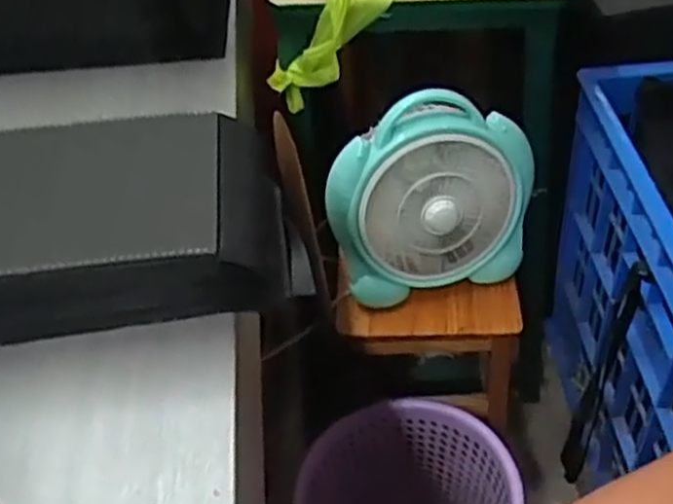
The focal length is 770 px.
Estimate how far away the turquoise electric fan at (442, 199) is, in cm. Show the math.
Opposite edges: (430, 88), (430, 288)
True size ≈ 23.0 cm
Apparent size = 288 - 88 = 200 px
Distance from the camera = focal length * true size / apparent size = 770 * 23.0 / 200 = 88.5 cm
